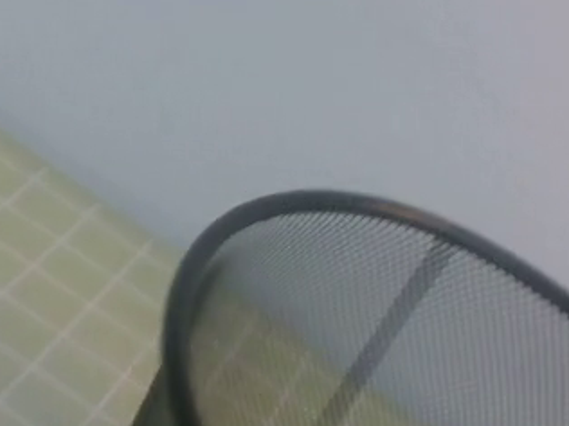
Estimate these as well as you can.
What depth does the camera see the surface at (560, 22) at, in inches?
approximately 23.7 inches
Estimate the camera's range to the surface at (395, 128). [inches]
approximately 26.4 inches
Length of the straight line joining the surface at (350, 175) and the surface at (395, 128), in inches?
approximately 1.9 inches
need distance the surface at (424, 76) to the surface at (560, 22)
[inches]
approximately 3.3 inches
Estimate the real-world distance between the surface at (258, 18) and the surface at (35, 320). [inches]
approximately 9.1 inches
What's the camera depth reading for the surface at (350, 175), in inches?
approximately 27.6 inches
